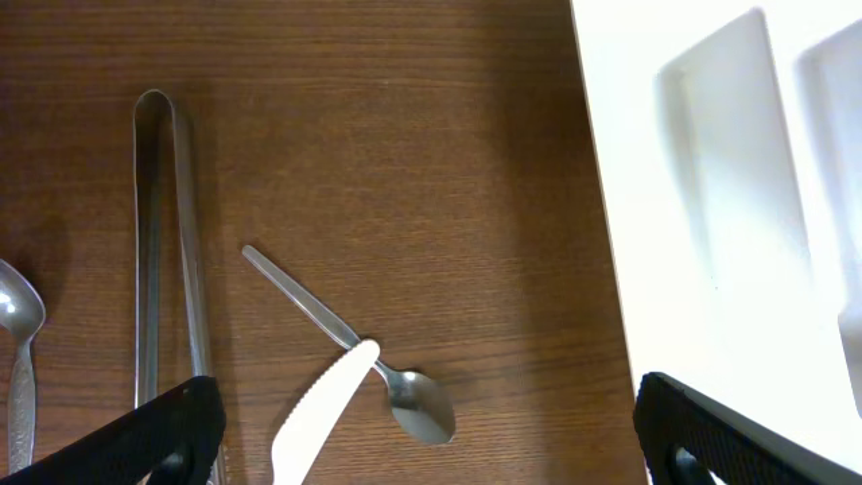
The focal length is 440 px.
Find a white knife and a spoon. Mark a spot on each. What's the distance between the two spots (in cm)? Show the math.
White knife: pixel (310, 423), depth ≈ 21.8 cm
Spoon: pixel (423, 411), depth ≈ 21.0 cm
Difference across the image ≈ 5.7 cm
Depth difference = 21.8 − 21.0 = 0.8 cm
Total distance = √(difference across the image² + depth difference²) = √(5.7² + 0.8²) = 5.8 cm
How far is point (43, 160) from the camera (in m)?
0.22
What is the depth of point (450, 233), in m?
0.23
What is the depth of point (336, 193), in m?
0.23
